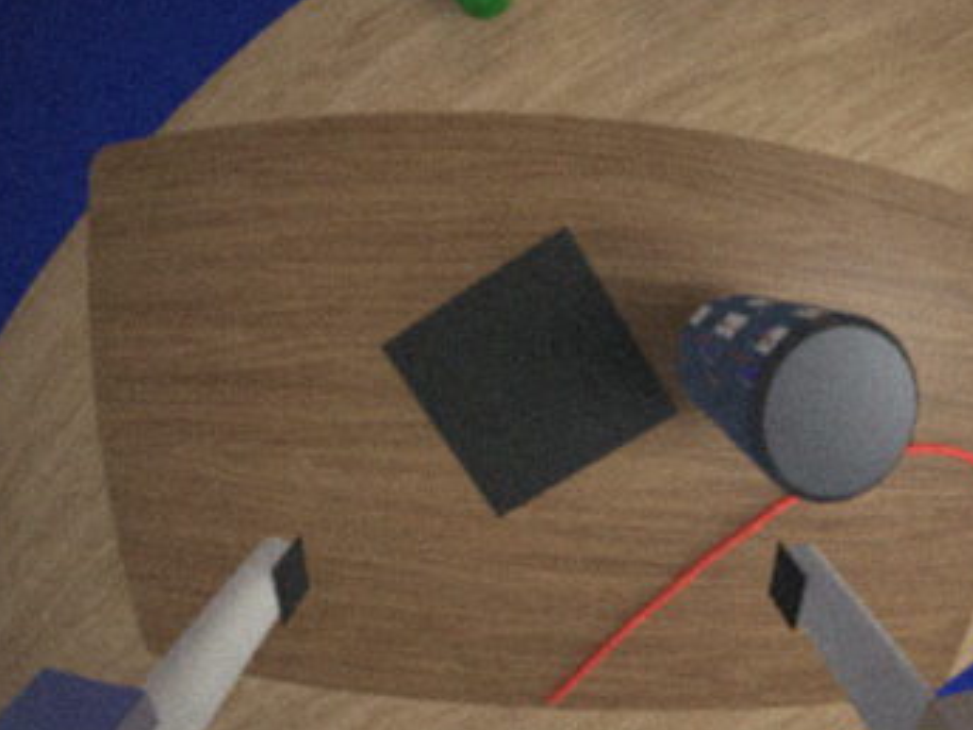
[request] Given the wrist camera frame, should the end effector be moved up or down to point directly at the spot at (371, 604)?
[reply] Down in the wrist-cam view.
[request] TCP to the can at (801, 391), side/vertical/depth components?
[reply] 8.3 centimetres right, 1.8 centimetres up and 7.8 centimetres forward.
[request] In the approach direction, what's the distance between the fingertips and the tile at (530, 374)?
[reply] Something like 19.8 centimetres.
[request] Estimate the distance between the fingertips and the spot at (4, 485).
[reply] I estimate 45.0 centimetres.
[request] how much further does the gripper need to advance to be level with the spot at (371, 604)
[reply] About 19.9 centimetres along the axis.
